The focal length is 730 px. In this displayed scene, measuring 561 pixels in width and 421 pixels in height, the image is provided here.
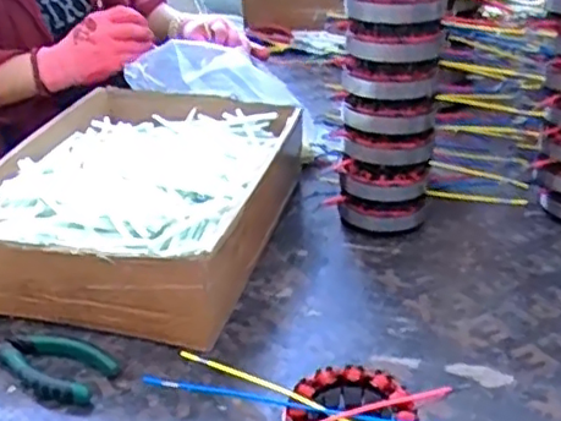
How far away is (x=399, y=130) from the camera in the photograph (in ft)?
2.221

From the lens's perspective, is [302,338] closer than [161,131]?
Yes

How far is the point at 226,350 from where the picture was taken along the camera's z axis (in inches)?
22.77

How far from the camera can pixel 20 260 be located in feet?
1.822

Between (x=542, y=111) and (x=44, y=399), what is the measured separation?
0.504 metres

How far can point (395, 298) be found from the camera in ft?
2.063

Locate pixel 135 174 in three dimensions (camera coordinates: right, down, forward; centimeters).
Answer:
(-12.8, -3.2, 63.9)

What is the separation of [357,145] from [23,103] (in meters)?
0.498

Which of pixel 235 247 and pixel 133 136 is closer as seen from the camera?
pixel 235 247

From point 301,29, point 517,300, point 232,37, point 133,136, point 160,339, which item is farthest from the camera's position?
point 301,29

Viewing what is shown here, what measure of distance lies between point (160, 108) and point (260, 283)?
28.3 cm

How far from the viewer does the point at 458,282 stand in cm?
64.6

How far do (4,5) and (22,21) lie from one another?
0.033 metres

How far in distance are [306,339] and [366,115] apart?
0.219 meters

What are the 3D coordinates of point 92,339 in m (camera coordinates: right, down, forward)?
(-0.154, 0.105, 0.590)

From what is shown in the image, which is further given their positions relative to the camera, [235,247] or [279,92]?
[279,92]

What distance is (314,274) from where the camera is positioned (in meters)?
0.656

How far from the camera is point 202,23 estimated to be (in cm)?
107.0

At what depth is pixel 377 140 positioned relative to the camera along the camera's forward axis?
2.219ft

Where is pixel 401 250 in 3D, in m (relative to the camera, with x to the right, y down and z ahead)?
(0.114, 0.037, 0.695)

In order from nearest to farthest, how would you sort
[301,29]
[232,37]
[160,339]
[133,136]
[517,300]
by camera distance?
[160,339], [517,300], [133,136], [232,37], [301,29]

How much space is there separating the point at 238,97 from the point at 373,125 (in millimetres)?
199

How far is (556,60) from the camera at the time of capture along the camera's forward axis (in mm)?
662
